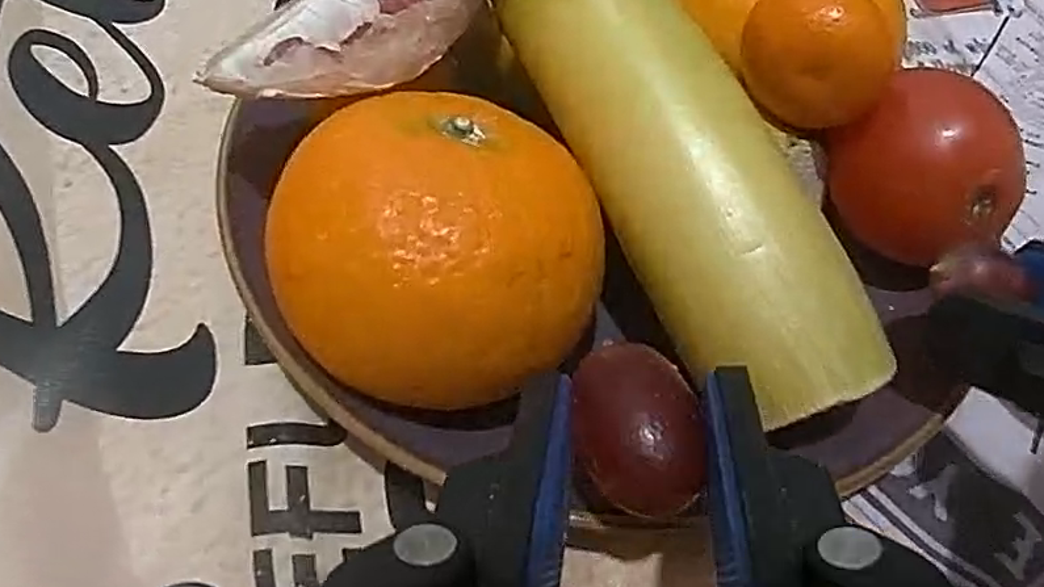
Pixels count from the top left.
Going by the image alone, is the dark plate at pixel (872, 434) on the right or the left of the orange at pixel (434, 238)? right
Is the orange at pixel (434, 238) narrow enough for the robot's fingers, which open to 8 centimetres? yep
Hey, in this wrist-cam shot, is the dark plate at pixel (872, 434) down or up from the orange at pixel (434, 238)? down
